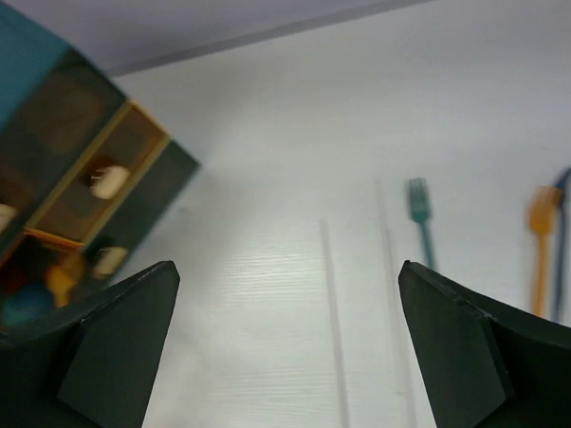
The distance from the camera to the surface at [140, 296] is 11.5 cm.
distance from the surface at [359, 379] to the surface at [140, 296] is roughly 32.1 cm
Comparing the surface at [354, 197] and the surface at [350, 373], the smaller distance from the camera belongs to the surface at [350, 373].
